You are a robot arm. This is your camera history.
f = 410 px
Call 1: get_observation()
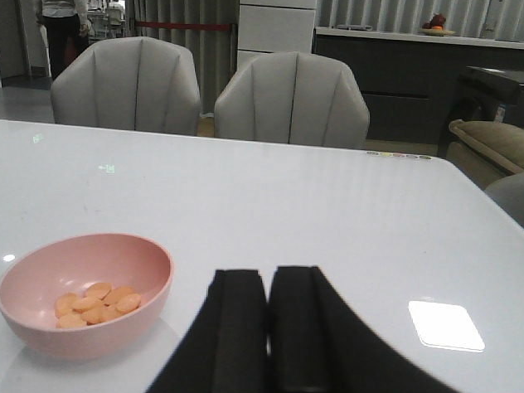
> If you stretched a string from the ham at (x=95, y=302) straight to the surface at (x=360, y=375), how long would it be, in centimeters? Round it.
34 cm
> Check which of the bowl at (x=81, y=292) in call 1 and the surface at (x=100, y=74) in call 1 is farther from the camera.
the surface at (x=100, y=74) in call 1
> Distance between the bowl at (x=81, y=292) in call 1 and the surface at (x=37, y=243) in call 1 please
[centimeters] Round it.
14 cm
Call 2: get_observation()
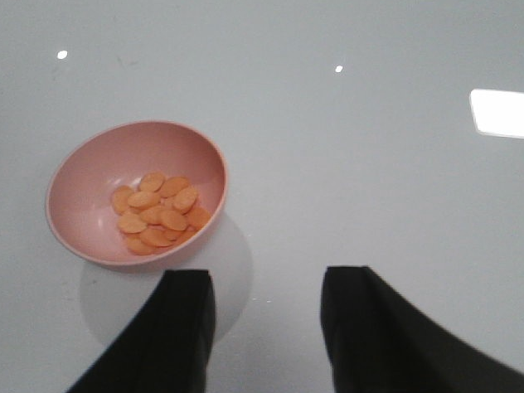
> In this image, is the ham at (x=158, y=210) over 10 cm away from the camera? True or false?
true
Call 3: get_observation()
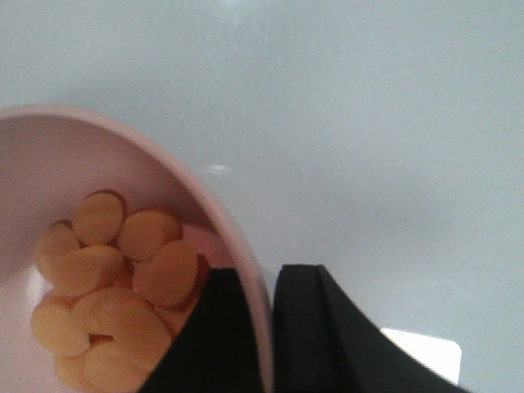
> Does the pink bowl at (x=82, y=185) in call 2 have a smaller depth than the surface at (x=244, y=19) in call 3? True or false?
false
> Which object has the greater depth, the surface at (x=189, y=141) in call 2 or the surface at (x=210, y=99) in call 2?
the surface at (x=210, y=99) in call 2
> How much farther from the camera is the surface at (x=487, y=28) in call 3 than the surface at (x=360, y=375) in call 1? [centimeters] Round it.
10 cm
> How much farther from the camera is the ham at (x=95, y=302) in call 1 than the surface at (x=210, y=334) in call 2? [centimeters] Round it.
27 cm
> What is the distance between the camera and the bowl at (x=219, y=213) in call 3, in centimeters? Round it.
18 cm
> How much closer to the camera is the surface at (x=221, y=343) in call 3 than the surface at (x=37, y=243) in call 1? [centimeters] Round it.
40 cm
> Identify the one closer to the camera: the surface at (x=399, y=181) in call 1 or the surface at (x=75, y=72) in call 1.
the surface at (x=399, y=181) in call 1
